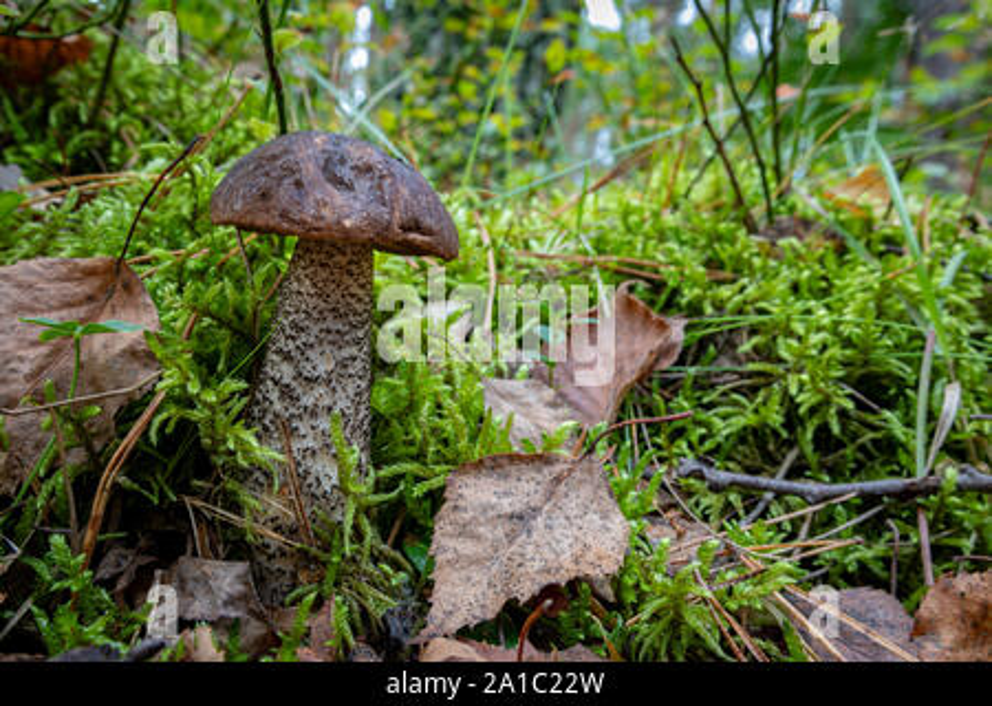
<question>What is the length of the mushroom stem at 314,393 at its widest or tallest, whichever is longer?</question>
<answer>~3.7 inches</answer>
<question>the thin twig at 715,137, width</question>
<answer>~0.1 inches</answer>
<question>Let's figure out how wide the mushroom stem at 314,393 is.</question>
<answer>~1.2 inches</answer>
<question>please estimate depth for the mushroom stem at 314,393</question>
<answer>~6.9 inches</answer>
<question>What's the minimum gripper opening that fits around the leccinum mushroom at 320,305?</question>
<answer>~2.4 inches</answer>
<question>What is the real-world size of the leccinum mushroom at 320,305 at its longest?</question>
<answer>~4.6 inches</answer>
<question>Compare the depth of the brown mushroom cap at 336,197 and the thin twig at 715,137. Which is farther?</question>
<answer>the thin twig</answer>
